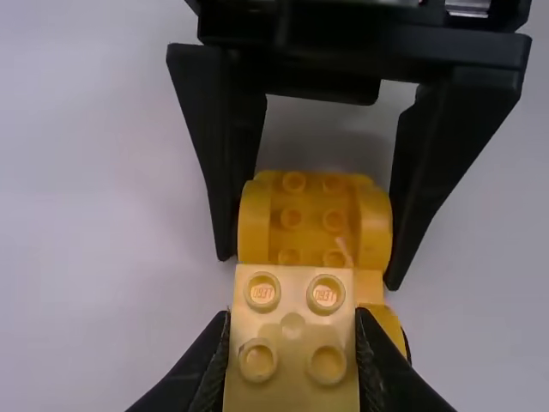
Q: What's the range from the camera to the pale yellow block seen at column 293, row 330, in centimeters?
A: 8.6
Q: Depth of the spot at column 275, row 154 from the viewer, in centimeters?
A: 17.2
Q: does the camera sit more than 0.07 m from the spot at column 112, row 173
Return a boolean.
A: true
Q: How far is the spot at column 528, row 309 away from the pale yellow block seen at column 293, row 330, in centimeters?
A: 11.1
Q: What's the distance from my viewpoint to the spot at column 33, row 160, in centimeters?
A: 16.9
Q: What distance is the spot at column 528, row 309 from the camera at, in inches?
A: 5.4
